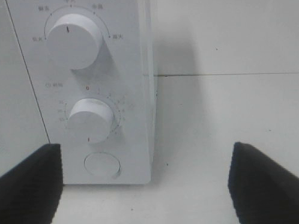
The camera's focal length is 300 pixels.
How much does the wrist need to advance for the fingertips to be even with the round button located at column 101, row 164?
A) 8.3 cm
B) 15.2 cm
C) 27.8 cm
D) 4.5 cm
B
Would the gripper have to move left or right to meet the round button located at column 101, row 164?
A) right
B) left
B
